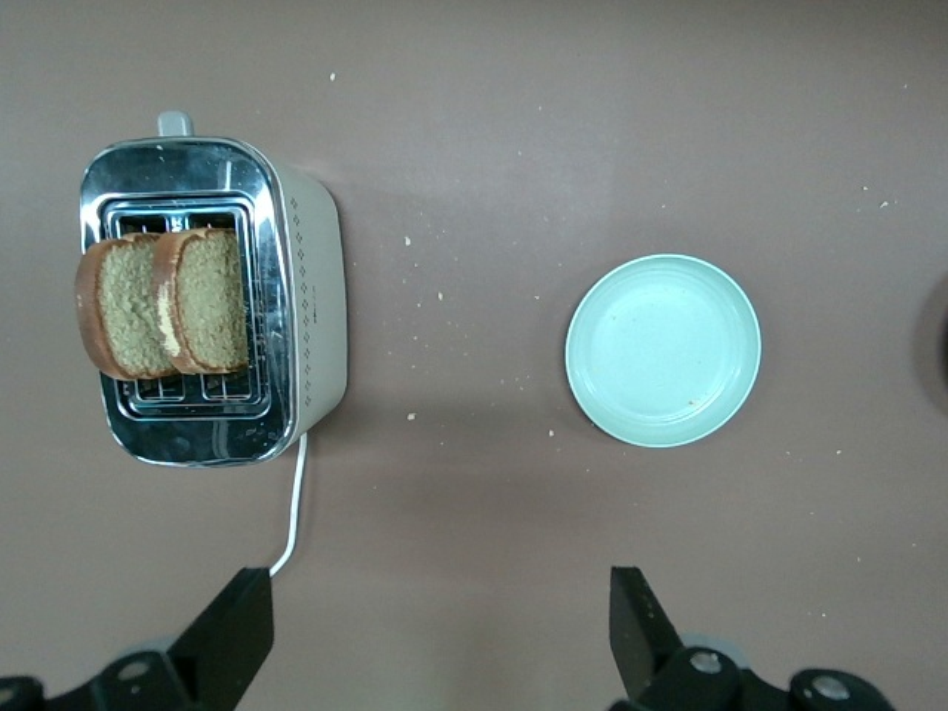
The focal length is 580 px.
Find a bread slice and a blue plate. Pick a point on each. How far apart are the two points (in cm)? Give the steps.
Bread slice: at (196, 270), depth ~ 39.8 cm
Blue plate: at (662, 339), depth ~ 59.6 cm
Offset in the image plane ~ 39.0 cm
Depth offset = 59.6 - 39.8 = 19.8 cm
Distance = sqrt(offset in the image plane**2 + depth offset**2) = sqrt(39.0**2 + 19.8**2) = 43.7 cm
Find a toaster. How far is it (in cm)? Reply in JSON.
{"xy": [175, 181], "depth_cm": 41.1}
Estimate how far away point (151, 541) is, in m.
0.649
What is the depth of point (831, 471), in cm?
62.0
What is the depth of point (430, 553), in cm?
64.4
